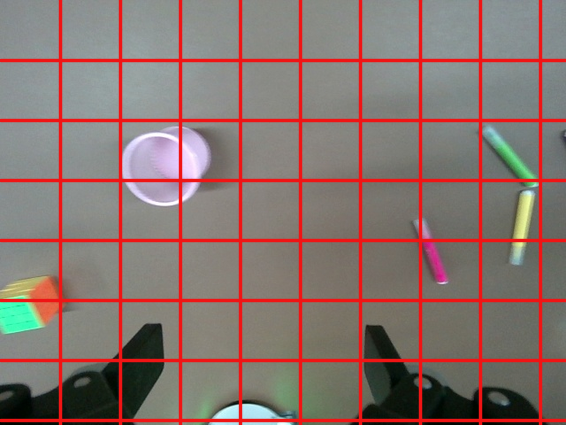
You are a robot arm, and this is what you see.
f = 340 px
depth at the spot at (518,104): 0.50 meters.
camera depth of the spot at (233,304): 0.59 meters.
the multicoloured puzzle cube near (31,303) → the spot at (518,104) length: 0.78 meters.
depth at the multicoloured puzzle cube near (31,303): 0.51 meters.
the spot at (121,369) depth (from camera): 0.11 meters.
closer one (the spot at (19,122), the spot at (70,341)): The spot at (19,122).
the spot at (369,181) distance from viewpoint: 0.53 meters.
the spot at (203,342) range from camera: 0.62 meters.
